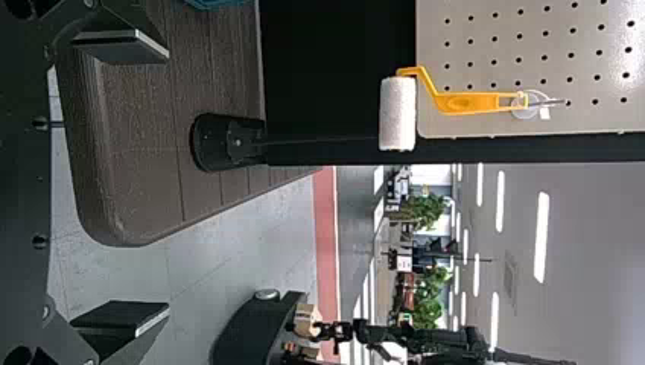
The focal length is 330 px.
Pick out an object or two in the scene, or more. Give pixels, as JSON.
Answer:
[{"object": "paint roller", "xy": [399, 113]}, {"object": "dark table", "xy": [152, 152]}]

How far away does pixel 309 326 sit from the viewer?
1.842 m
